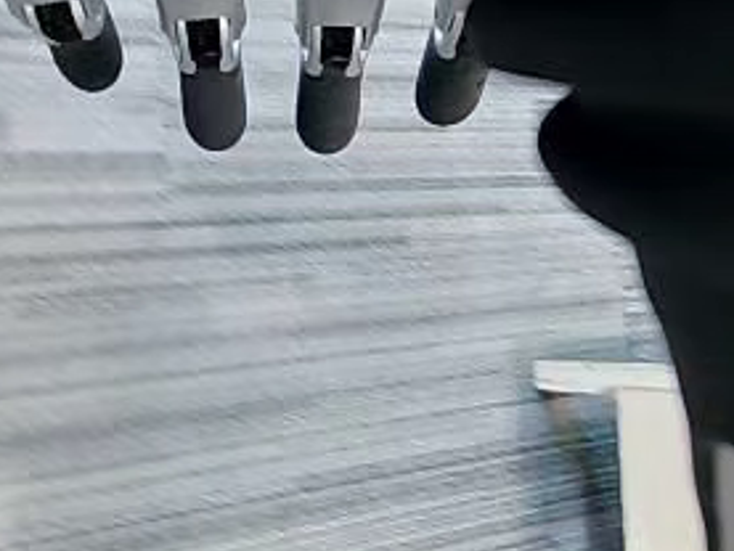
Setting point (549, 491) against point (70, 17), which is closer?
point (70, 17)

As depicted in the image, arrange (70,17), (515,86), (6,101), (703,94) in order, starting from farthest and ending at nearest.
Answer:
1. (515,86)
2. (6,101)
3. (70,17)
4. (703,94)

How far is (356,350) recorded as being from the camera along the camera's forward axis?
633 mm

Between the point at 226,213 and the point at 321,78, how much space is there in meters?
0.405

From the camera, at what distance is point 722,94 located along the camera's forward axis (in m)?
0.058

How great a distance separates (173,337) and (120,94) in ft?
0.554

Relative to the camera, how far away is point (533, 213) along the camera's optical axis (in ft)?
2.397

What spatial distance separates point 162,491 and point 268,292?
6.06 inches

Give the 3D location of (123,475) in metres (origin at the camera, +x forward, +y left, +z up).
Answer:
(0.540, 0.161, -0.132)

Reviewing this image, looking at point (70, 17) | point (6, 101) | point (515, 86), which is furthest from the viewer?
point (515, 86)

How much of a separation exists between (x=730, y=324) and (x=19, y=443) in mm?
511

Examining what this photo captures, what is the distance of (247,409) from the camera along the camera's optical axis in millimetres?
586

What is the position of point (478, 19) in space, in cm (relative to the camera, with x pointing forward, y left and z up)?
(7.2, -1.0, 2.2)

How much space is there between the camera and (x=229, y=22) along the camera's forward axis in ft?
0.527

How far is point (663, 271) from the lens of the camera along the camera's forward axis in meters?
0.073

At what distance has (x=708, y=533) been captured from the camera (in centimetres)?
8.7

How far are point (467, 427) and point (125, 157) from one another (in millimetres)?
351

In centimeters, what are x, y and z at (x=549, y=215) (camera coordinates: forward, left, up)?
(74.1, -16.0, 5.3)

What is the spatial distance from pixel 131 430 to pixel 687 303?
515 mm

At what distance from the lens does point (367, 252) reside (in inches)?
25.10

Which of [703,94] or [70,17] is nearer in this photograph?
[703,94]

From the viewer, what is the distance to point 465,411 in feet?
2.259
